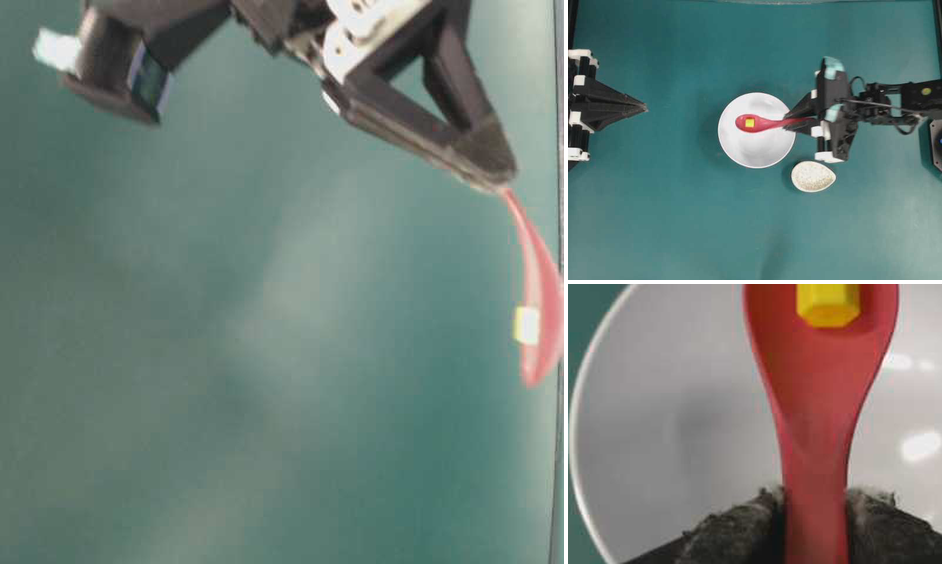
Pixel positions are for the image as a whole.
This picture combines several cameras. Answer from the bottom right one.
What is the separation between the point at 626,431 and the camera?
0.269 m

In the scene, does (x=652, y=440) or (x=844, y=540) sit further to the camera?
(x=652, y=440)

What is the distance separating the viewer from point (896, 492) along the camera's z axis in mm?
289

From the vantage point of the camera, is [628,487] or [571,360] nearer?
[628,487]

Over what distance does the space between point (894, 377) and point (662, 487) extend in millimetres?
95

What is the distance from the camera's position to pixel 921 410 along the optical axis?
11.76 inches

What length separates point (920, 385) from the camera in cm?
30.1

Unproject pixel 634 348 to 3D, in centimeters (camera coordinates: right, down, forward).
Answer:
(-3.9, -2.5, 27.5)

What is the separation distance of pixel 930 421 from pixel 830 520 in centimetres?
14.8

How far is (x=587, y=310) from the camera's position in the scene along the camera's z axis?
0.346 m

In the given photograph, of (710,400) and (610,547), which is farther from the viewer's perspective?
(710,400)

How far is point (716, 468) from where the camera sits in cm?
29.5

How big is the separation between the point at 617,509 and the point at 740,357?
0.077 metres

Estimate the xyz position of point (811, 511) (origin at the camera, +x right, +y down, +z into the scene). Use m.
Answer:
(0.011, 0.017, 0.160)

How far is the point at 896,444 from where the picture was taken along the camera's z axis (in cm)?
29.8

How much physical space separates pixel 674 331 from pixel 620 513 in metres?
0.067

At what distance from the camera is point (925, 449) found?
29.4 cm
